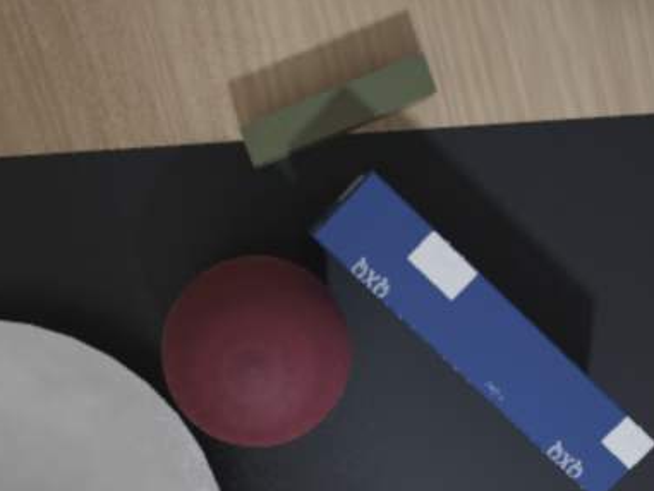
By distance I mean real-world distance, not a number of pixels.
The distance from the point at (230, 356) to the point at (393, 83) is 12 centimetres.
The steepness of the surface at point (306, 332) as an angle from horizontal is 37 deg.
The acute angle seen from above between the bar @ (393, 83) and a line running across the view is 21 deg.
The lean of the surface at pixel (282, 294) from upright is 41 deg.
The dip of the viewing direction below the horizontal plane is 86 deg.
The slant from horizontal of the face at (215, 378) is 22 deg.
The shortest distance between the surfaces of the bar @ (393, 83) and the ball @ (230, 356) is 4 centimetres.
